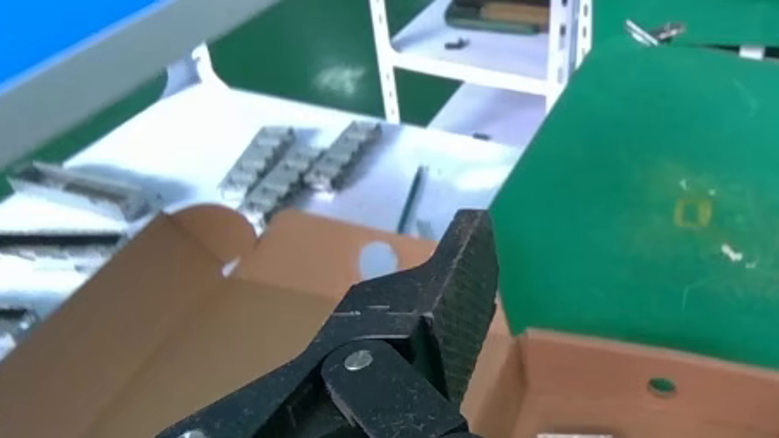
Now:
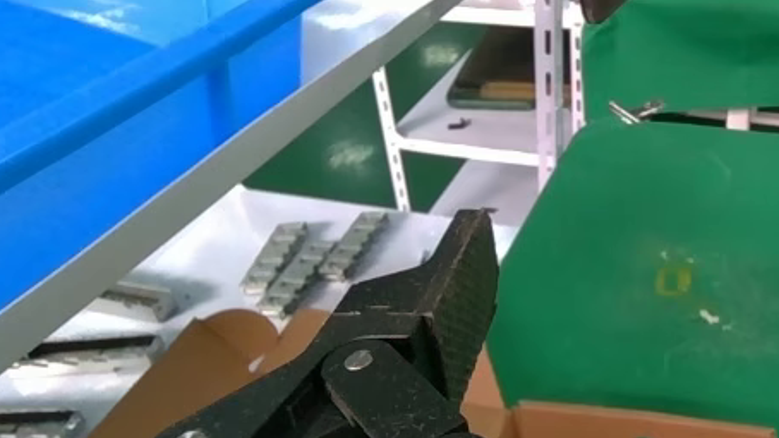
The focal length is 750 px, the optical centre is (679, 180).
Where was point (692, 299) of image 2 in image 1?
[713, 234]
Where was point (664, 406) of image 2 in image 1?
[682, 345]
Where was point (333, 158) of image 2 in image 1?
[323, 73]
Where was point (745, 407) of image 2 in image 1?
[770, 352]
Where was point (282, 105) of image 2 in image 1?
out of view
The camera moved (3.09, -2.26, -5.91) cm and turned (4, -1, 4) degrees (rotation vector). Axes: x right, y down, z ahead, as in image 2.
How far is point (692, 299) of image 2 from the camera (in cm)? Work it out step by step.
Same point in image 1: (713, 234)
Lens distortion: small
With the camera's turn undone = (713, 234) rotated by (-4, 1, -4) degrees = (732, 284)
Shift in x = 732 - 692 = 40 px
Pixels from centre = 732 - 679 = 53 px
Depth = (focal length * move right - pixels from centre * move ahead) / shift = (750 * 3.09 - 53 * (-5.91)) / 40 = (2317.5 - (-313.23)) / 40 = 2630.73 / 40 = 65.8 cm
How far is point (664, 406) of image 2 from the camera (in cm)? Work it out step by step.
Same point in image 1: (682, 345)
Lens distortion: small
With the camera's turn undone = (682, 345) rotated by (-4, 1, -4) degrees = (709, 400)
Shift in x = 709 - 664 = 45 px
Pixels from centre = 709 - 679 = 30 px
Depth = (focal length * move right - pixels from centre * move ahead) / shift = (750 * 3.09 - 30 * (-5.91)) / 45 = (2317.5 - (-177.3)) / 45 = 2494.8 / 45 = 55.4 cm
